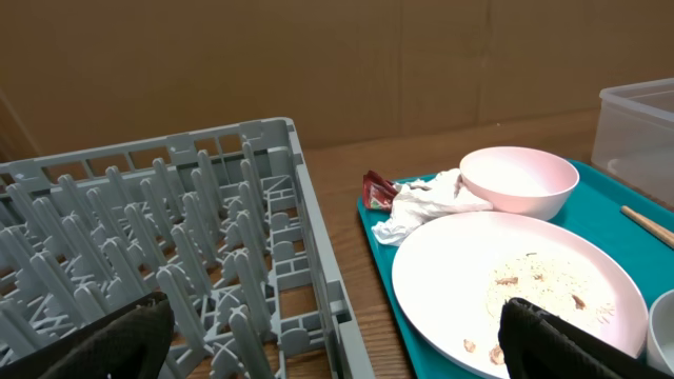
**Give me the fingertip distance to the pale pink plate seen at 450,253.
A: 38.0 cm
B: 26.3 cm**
B: 26.3 cm

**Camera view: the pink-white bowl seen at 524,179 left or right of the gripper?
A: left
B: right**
B: right

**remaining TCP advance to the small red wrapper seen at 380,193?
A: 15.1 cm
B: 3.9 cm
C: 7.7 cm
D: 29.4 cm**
D: 29.4 cm

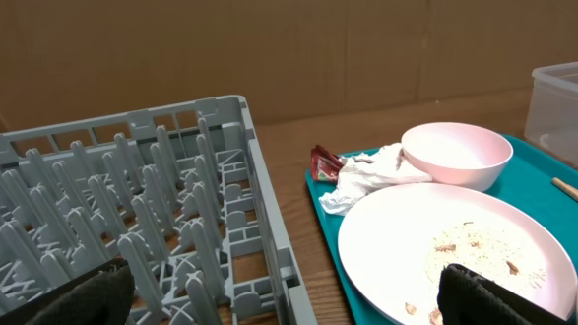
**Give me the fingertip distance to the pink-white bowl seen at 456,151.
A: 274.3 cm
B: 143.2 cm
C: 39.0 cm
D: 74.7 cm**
C: 39.0 cm

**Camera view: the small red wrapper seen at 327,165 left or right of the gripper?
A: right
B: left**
A: right

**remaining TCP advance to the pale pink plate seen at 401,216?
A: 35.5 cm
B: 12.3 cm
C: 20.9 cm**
C: 20.9 cm

